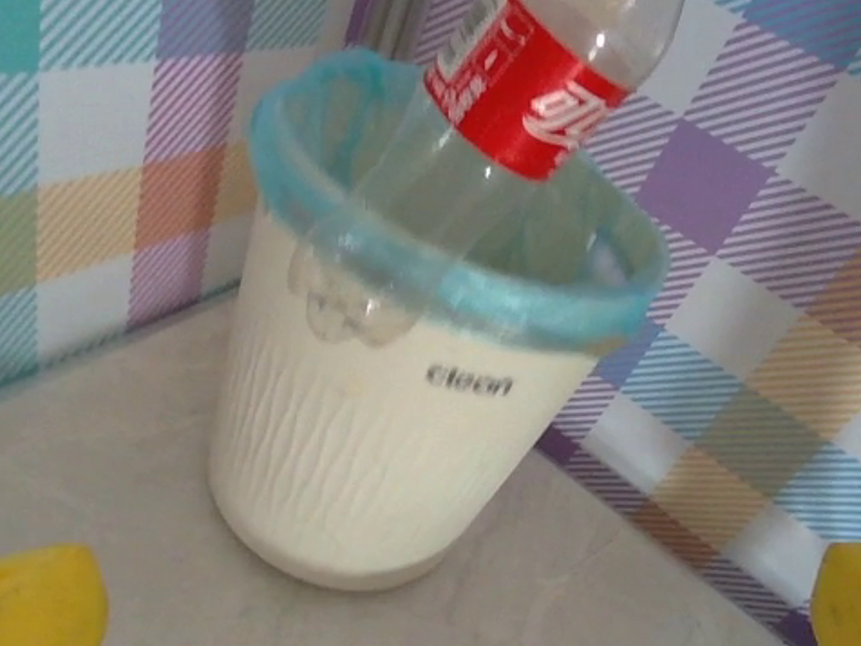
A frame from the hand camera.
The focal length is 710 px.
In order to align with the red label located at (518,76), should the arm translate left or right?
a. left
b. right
b.
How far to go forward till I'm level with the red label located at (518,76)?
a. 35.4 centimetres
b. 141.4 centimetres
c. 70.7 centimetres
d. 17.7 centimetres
d.
